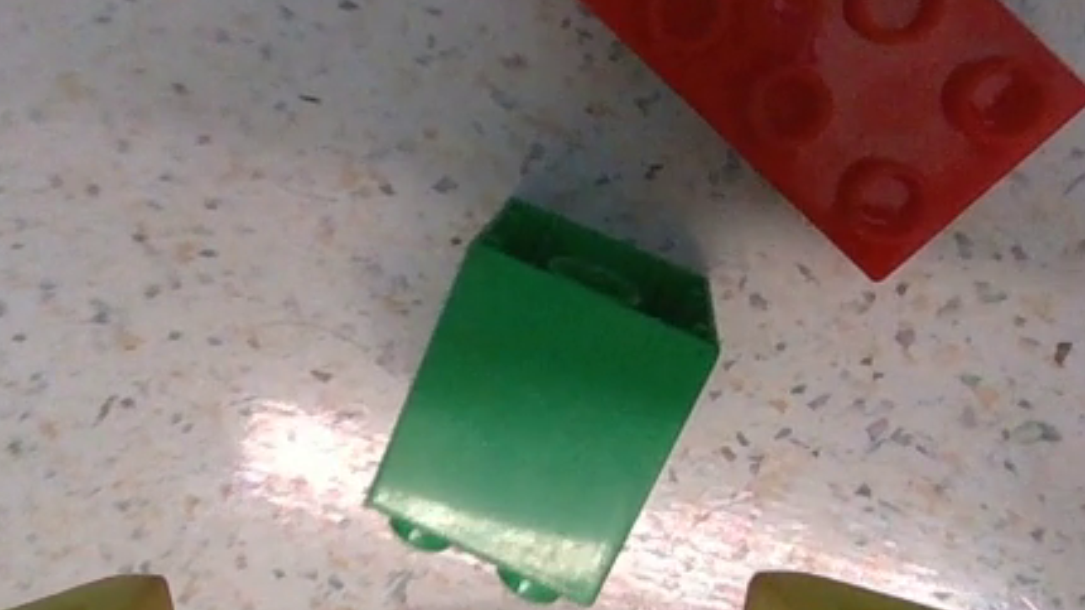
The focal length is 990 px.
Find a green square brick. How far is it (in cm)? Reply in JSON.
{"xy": [571, 356], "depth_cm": 11.7}
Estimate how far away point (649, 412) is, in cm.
11.6
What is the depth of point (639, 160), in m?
0.140
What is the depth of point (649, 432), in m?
0.117
